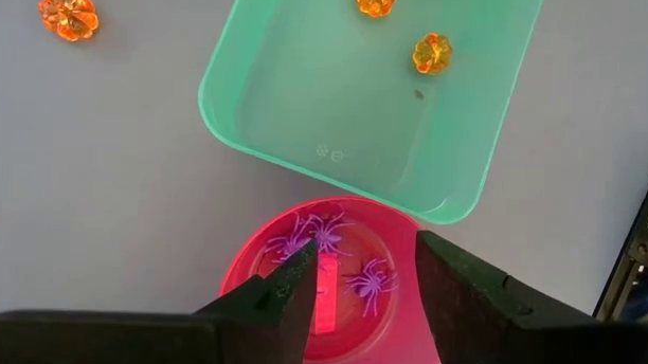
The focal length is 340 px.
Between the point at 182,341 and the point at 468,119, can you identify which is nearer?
the point at 182,341

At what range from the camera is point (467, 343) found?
7.0cm

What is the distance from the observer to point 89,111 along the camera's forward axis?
179 mm

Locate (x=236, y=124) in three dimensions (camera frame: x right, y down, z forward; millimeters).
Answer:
(-49, -32, 194)

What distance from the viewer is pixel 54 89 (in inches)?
6.88

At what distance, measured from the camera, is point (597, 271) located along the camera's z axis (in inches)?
10.23

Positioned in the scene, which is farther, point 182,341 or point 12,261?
point 12,261

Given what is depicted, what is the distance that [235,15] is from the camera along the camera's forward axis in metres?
0.13

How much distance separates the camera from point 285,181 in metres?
0.20

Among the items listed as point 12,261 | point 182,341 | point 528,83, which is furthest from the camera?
point 528,83

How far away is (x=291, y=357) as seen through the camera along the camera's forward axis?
0.234 ft

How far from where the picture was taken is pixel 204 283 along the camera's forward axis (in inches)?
7.65

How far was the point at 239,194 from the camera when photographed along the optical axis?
19.7 centimetres

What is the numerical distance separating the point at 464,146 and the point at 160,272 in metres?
0.18

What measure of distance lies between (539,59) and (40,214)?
0.32 m

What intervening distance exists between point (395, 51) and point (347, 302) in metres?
0.16

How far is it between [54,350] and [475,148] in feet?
0.56

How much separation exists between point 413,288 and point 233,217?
0.373ft

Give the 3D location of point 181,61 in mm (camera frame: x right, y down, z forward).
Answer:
(-78, -66, 188)

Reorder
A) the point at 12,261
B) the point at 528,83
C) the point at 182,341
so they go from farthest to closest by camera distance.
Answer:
the point at 528,83 > the point at 12,261 > the point at 182,341

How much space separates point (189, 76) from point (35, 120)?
3.07 inches

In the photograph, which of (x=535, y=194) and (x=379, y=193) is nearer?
(x=379, y=193)

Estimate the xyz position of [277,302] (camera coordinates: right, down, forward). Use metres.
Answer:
(-0.009, 0.022, 0.063)
